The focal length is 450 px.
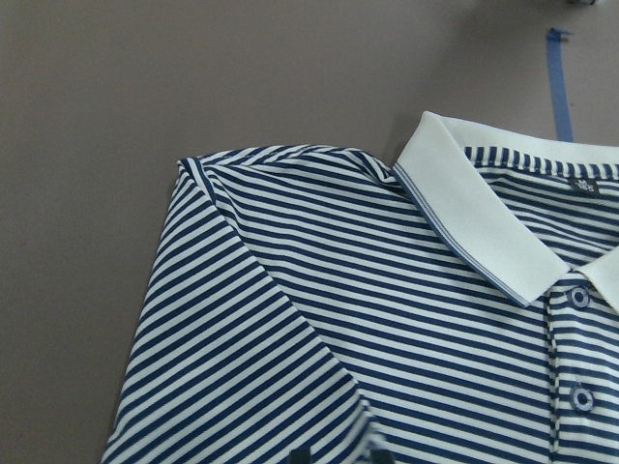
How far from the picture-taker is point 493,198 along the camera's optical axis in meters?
0.238

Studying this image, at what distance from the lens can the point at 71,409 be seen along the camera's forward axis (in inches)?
7.80

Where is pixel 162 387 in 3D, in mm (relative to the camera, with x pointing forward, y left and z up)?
(200, 66, -68)

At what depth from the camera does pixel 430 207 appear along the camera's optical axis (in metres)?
0.233

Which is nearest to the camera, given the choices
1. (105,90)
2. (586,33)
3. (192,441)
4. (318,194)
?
(192,441)

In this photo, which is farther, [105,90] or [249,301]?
[105,90]

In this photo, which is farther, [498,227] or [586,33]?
[586,33]

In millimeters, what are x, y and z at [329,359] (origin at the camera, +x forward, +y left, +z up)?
(208, -9, -58)

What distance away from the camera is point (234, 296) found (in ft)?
0.710

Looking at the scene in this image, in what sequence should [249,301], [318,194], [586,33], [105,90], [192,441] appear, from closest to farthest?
[192,441]
[249,301]
[318,194]
[105,90]
[586,33]

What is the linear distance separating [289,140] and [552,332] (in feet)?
0.560

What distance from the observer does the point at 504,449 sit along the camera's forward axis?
0.199 m

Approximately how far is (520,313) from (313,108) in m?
0.162

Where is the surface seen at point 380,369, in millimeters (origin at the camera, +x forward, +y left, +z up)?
(210, -33, -63)

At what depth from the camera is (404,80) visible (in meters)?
0.284

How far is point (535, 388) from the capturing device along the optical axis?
210 millimetres

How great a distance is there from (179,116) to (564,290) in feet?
0.754

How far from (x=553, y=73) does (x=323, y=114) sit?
0.511 feet

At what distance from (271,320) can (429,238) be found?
9.4cm

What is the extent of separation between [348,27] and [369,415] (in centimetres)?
24.0

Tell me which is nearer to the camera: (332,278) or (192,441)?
(192,441)

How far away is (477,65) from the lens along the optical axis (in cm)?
29.2

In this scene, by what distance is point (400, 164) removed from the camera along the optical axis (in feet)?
0.791
